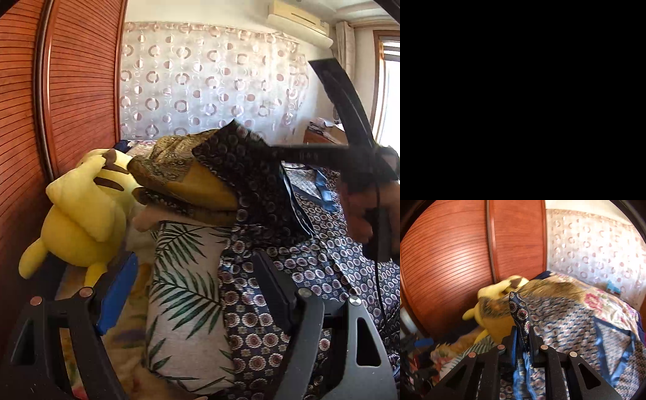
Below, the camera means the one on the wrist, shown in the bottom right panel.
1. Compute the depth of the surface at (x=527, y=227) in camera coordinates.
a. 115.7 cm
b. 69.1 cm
b.
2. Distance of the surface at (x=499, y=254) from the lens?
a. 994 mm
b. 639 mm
b.
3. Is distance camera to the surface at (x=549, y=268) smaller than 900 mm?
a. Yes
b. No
b.
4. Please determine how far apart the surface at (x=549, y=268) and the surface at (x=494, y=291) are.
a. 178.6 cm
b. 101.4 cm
a.
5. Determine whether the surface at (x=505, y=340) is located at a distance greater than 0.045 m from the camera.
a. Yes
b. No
a.
